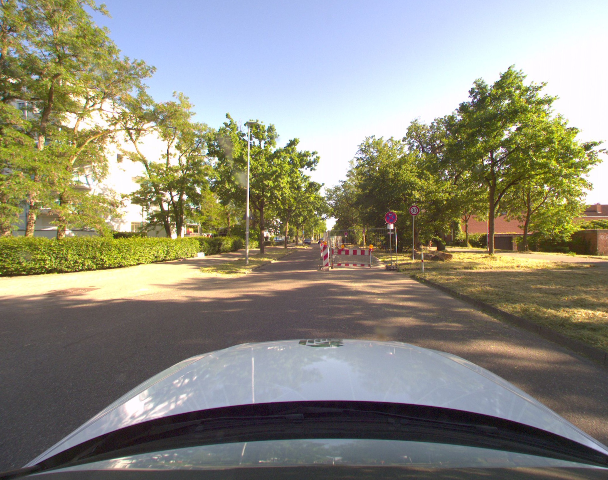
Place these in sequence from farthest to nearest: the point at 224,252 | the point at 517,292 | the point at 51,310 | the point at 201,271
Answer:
1. the point at 224,252
2. the point at 201,271
3. the point at 51,310
4. the point at 517,292

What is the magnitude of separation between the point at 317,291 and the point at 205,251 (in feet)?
58.8

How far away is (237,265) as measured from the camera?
16148 mm

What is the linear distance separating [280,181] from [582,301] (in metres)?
17.5

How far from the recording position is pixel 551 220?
22909mm

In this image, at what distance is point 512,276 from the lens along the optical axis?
8.88 meters

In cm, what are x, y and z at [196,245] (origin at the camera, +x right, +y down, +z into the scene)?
(-831, 44, 2149)

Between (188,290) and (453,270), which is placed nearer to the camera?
(188,290)

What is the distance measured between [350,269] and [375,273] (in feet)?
6.56

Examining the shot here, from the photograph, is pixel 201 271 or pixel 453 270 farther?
pixel 201 271

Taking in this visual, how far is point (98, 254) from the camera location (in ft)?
43.2

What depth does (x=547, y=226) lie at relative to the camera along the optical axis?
2479cm

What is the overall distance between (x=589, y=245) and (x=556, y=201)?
4375 mm

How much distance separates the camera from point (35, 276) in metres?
11.9

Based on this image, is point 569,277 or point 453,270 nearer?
point 569,277

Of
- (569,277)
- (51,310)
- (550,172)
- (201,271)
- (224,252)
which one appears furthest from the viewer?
(224,252)

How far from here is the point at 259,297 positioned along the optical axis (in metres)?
7.43

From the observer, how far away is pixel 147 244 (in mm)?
15674

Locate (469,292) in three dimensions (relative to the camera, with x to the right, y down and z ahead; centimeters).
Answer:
(426, 132, 674)

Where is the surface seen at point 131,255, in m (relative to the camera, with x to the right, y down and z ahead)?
(-8.92, 0.76, 14.48)

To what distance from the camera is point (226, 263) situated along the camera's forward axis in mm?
16886

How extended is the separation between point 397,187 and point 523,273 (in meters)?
11.4

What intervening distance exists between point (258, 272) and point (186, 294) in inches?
216
